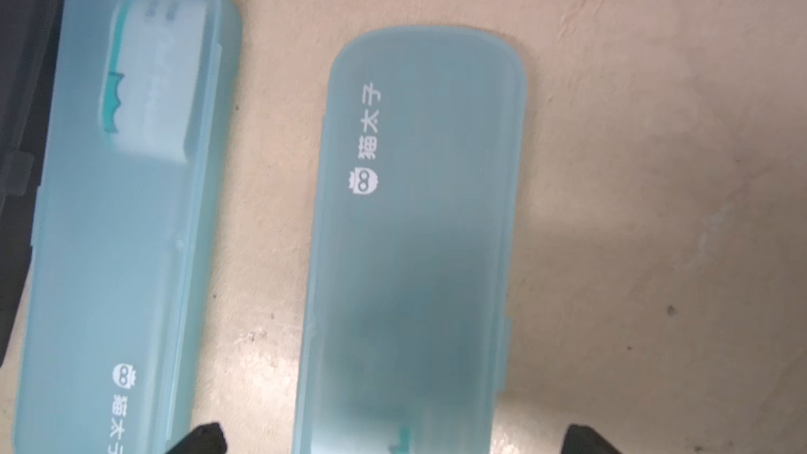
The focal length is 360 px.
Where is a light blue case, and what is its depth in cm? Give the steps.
Location: (406, 326)
Endpoints: (308, 292), (503, 310)
Span in pixels = sqrt((503 - 308)**2 + (310 - 292)**2) = 196 px
Real span ~ 7.4 cm
Distance from the camera = focal length * real span / span in pixels = 360 * 7.4 / 196 = 13.6 cm
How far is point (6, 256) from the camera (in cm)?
16.8
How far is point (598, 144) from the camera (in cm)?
14.2
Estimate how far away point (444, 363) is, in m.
0.13
